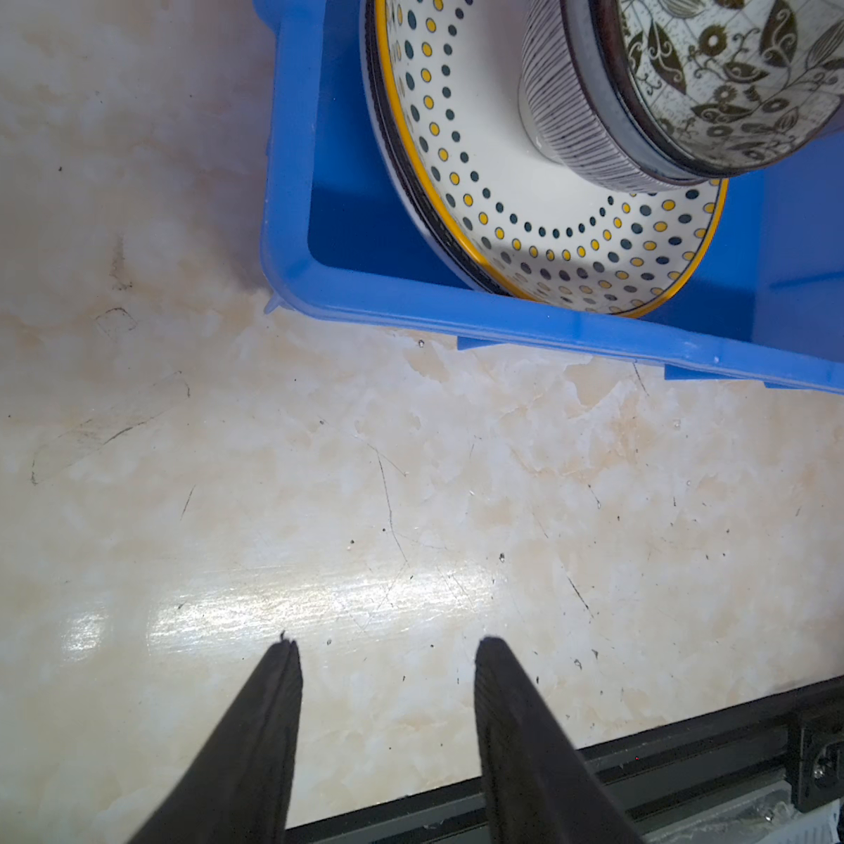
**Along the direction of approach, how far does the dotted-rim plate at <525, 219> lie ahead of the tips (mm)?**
about 179 mm

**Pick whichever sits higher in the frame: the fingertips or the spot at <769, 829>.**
the fingertips

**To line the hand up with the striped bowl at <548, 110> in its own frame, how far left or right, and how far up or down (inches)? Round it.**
3 in to the right / 4 in up

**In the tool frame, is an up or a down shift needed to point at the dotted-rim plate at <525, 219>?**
up

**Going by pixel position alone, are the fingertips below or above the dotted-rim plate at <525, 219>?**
below

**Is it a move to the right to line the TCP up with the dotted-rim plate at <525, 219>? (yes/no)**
yes

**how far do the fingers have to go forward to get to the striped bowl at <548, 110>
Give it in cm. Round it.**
about 15 cm

